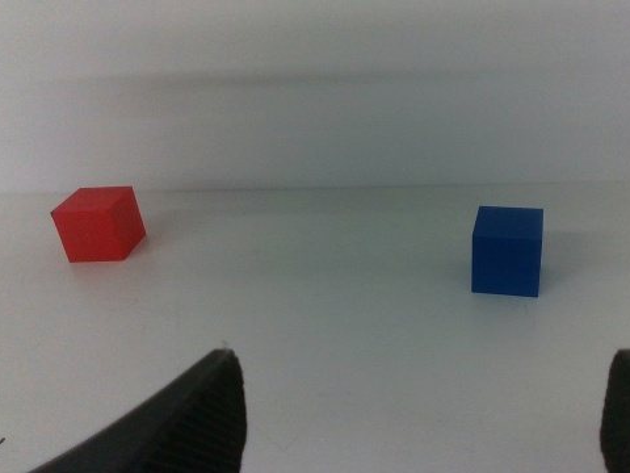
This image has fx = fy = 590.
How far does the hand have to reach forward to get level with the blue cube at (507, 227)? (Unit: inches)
around 12.4 in
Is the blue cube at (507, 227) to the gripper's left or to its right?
right
